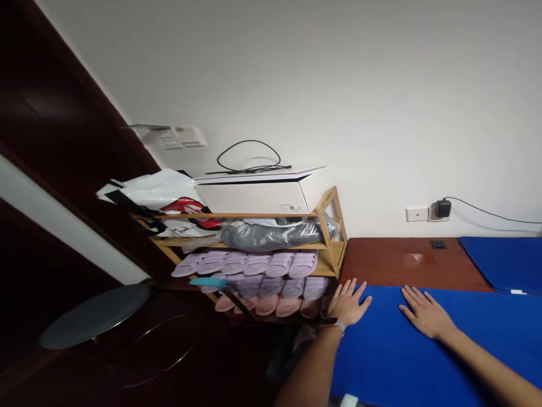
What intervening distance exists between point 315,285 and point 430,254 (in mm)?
519

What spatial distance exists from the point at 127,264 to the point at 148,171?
4.013 feet

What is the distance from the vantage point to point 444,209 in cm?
48.6

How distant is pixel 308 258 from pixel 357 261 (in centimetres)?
19.5

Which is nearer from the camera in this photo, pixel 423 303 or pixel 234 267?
pixel 423 303

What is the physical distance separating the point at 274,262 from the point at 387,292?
1.477 ft

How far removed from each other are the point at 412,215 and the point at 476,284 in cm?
35.7

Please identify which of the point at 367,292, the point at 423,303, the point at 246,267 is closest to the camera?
the point at 423,303

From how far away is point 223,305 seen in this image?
113.7 cm

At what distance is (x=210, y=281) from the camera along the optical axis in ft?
2.318

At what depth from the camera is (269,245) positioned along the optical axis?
630 mm

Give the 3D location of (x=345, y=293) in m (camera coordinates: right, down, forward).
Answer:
(0.218, 0.370, 0.525)

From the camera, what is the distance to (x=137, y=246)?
184.0cm

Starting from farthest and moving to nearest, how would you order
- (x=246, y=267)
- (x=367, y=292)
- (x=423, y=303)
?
1. (x=246, y=267)
2. (x=367, y=292)
3. (x=423, y=303)

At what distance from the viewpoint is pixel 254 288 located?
91.4cm

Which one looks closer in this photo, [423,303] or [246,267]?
[423,303]

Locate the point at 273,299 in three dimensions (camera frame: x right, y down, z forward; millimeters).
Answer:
(18, 646, 1004)

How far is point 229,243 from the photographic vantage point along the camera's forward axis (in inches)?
28.23

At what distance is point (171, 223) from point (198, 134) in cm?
44.5

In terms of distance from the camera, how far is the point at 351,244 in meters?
0.759

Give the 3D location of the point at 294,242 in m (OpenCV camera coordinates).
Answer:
(0.073, 0.162, 0.594)

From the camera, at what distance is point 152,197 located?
0.734 metres
